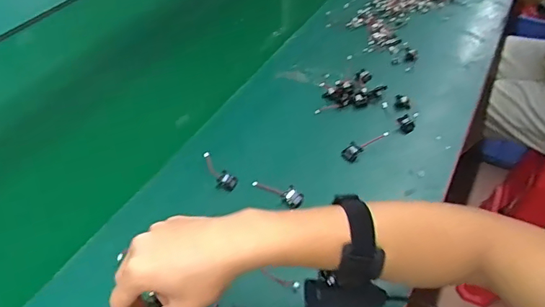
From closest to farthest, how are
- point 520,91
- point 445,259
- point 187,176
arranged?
point 445,259 → point 187,176 → point 520,91

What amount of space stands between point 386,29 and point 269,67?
0.814ft

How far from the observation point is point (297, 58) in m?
0.790

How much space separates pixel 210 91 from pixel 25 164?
341mm

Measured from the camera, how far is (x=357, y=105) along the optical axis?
2.324 feet

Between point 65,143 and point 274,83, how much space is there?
37.6cm

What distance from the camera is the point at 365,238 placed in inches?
14.14

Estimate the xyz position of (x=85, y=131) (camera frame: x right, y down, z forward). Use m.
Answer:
(-0.325, -0.038, 0.793)

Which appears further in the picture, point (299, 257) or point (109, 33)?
point (109, 33)

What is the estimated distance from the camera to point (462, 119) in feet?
2.114

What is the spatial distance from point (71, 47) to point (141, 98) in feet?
0.683

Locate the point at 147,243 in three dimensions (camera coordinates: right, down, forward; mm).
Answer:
(-100, 72, 366)

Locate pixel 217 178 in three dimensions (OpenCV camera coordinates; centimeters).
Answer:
(-7.1, 3.2, 58.6)

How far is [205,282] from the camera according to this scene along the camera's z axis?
1.133 ft

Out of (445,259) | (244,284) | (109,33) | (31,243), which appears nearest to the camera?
(445,259)

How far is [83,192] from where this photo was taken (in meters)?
0.790

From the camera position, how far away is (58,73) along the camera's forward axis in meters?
0.830

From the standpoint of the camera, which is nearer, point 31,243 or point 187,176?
point 187,176

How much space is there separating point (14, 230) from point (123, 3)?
52.6 centimetres

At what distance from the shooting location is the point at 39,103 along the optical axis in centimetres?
80.3

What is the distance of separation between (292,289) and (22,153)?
559 mm

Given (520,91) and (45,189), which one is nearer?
(45,189)

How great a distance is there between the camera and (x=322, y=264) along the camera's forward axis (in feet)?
1.205
